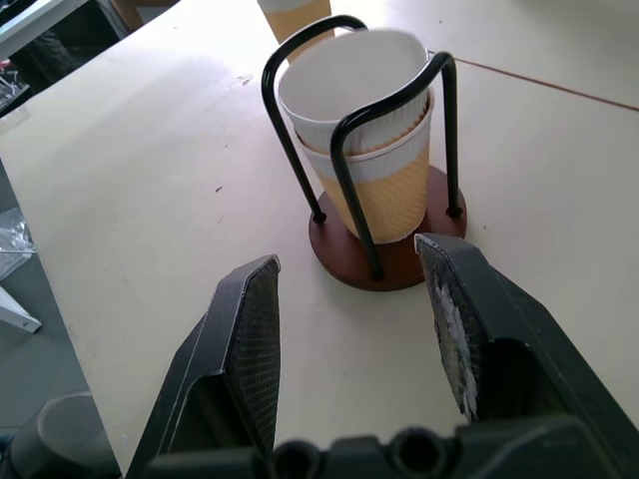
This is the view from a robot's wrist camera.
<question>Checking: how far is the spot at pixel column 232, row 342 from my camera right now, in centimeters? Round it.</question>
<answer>It's roughly 7 cm from the lens.</answer>
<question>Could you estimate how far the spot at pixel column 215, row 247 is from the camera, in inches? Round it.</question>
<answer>Estimated at 12 in.</answer>
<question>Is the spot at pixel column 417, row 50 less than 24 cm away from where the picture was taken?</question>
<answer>yes</answer>
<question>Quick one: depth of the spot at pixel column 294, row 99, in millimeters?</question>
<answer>Around 196 mm.</answer>
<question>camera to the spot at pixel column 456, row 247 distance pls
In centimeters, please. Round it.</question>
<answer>Roughly 8 cm from the viewpoint.</answer>
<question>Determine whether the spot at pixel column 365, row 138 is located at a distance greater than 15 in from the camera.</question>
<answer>no</answer>
